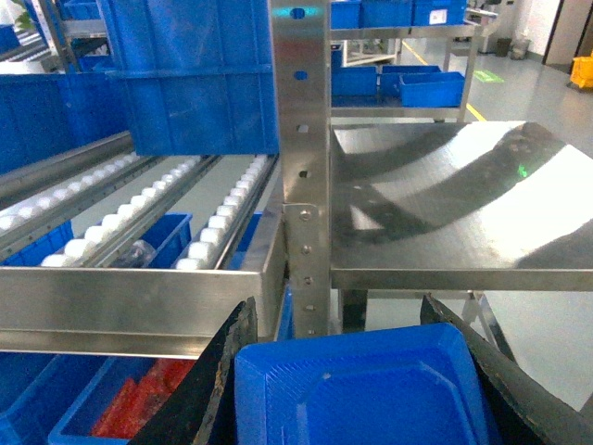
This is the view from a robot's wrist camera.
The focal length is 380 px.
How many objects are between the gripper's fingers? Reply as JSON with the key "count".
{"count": 1}
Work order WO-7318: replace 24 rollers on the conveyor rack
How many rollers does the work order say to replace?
The work order says to replace 24 rollers.
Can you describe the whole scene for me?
This looks like an indoor work area with a shiny metal table on the right and a metal frame with rows of white rollers on the left. Blue containers are placed around and beneath the frame, and more blue items are in the background. Dark gripper fingers are visible at the bottom of the view.
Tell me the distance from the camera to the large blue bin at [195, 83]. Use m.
0.709 m
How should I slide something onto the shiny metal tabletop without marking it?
Lower it gently and avoid dragging any hard edges across the surface.
